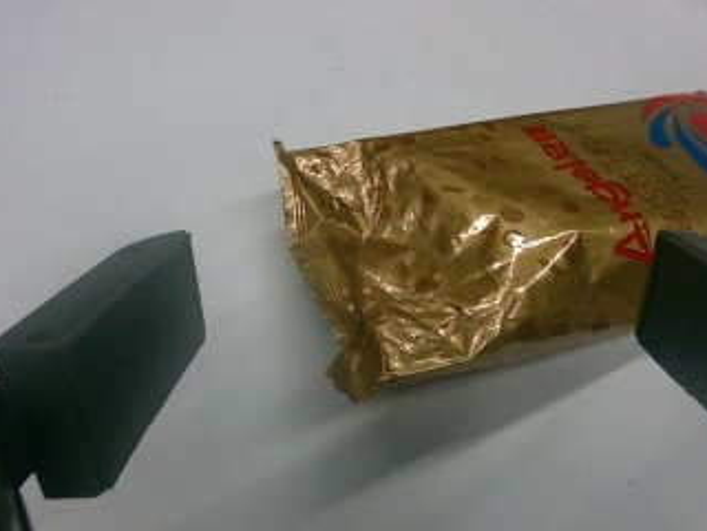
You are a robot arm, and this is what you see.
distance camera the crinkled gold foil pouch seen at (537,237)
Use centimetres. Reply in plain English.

The depth of the crinkled gold foil pouch seen at (537,237) is 12.1 cm.

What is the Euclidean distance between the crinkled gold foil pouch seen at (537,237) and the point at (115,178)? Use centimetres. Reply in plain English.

The vector from the crinkled gold foil pouch seen at (537,237) to the point at (115,178) has a length of 15.6 cm.

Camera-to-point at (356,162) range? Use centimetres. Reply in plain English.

From the lens, the point at (356,162) is about 14.2 cm away.

